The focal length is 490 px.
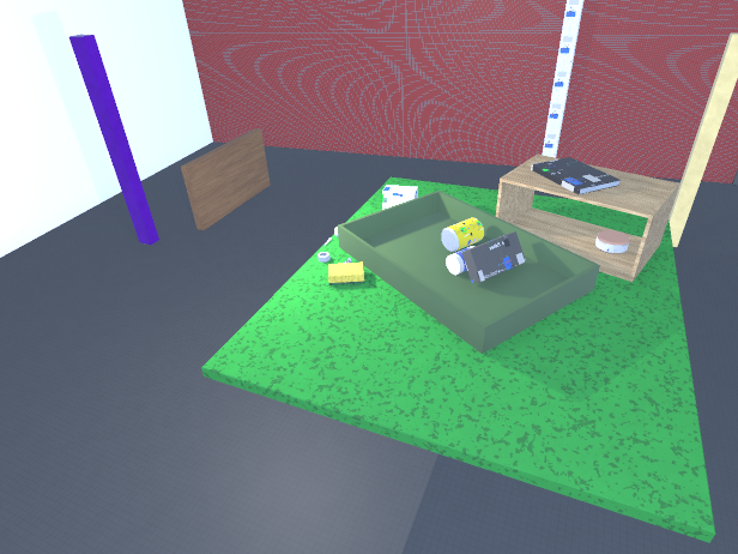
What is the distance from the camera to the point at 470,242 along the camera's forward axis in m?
1.427

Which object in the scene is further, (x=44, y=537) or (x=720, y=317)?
(x=720, y=317)

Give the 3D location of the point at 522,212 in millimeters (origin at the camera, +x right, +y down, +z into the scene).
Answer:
(505, -211, 1603)

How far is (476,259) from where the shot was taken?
1.259m

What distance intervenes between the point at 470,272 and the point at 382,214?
1.242ft

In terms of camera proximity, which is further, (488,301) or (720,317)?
(720,317)

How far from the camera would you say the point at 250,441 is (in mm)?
1720

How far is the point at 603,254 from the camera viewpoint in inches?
54.37

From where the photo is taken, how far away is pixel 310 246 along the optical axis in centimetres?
286.8

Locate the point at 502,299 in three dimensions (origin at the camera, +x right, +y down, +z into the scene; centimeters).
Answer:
(33.8, 5.6, 123.6)

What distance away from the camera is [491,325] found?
1.046m

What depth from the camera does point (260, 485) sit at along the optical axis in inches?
62.08

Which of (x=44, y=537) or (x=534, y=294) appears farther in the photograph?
(x=44, y=537)

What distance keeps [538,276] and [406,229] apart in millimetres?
445

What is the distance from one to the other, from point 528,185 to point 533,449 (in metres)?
0.756

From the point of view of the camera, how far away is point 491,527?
143.4 cm

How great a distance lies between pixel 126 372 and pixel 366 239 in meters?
1.248

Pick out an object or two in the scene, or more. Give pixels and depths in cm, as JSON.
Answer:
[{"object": "book", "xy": [575, 175], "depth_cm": 135.5}, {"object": "can", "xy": [463, 234], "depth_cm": 140.1}, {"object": "box", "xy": [494, 257], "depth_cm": 128.8}, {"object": "sponge", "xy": [345, 274], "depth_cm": 131.2}]
